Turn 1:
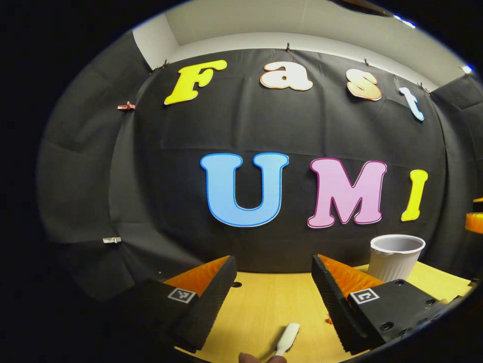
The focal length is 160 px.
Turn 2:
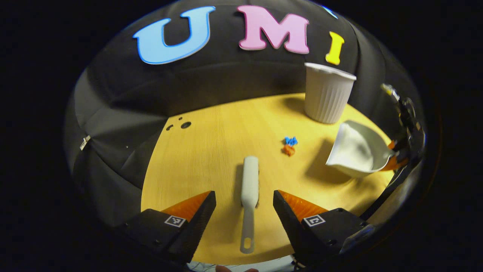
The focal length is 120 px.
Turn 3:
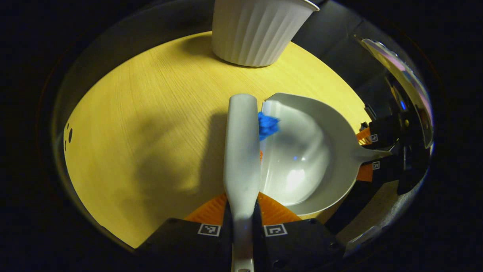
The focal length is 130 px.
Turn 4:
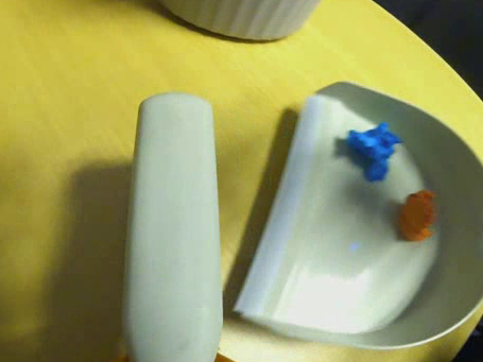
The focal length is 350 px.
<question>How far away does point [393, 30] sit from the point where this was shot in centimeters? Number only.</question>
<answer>47.1</answer>
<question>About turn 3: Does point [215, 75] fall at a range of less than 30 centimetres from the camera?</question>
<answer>Yep</answer>
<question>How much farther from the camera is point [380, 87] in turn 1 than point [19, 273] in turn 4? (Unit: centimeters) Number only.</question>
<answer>28.0</answer>
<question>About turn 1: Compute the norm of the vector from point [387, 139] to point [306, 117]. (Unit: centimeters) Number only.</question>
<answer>39.1</answer>
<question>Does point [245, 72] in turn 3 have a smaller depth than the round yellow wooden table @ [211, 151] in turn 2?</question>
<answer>Yep</answer>
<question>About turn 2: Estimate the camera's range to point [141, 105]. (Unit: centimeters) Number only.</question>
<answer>36.4</answer>
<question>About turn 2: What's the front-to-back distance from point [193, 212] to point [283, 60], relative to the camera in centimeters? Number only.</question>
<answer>28.8</answer>
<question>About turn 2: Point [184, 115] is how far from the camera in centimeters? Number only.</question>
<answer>50.2</answer>
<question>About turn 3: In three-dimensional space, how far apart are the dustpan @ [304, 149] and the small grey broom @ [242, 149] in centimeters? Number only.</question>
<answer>14.5</answer>
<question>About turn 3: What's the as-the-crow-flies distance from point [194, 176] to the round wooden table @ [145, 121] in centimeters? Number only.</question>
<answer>14.6</answer>
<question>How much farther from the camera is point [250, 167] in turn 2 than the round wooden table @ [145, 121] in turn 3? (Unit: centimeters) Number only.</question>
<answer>7.0</answer>
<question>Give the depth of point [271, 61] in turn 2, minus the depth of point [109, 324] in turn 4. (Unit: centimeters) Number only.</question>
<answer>18.3</answer>
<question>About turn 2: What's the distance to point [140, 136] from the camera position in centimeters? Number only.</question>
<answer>45.3</answer>
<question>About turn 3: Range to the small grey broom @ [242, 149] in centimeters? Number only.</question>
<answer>11.3</answer>
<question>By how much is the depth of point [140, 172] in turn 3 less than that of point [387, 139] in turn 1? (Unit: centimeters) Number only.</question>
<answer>30.0</answer>
